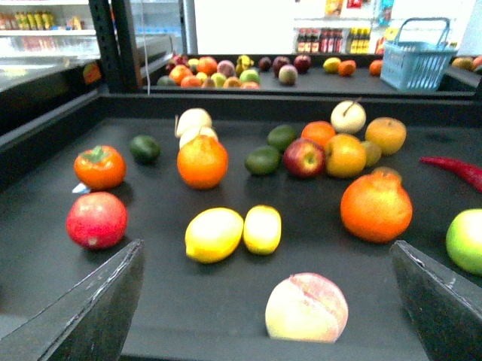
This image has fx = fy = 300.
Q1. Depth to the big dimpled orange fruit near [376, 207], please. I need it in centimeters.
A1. 42.4 centimeters

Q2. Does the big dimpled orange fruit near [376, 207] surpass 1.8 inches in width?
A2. yes

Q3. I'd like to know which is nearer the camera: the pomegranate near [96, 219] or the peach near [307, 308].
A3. the peach

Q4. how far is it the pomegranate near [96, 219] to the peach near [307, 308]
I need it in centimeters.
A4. 30.2 centimeters

